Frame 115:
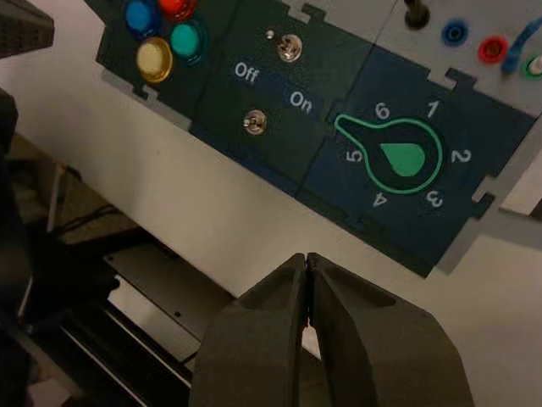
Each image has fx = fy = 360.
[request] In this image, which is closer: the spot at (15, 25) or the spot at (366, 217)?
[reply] The spot at (15, 25)
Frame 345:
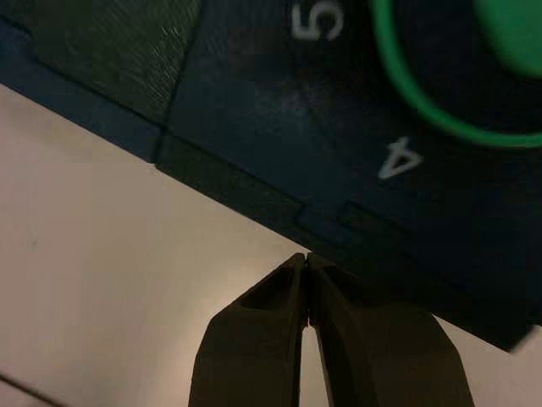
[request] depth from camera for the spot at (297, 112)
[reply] 0.079 meters
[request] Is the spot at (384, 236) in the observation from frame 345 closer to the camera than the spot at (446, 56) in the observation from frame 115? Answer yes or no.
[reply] Yes
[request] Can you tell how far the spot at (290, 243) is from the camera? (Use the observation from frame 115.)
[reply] 0.349 meters
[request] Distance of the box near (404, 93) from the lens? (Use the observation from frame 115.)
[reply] 0.211 meters
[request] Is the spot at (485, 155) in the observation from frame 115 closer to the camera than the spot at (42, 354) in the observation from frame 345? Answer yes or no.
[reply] Yes
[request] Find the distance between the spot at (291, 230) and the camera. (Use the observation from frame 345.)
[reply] 0.089 meters
